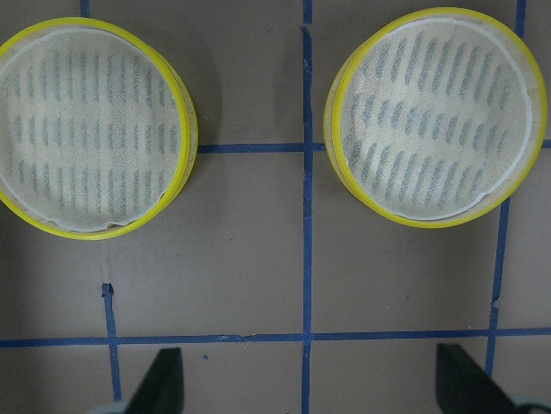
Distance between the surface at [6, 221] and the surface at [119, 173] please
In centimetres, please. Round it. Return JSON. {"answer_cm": 16}
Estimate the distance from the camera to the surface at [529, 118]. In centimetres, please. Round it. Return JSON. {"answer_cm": 44}
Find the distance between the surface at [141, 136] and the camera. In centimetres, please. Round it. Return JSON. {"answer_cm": 45}
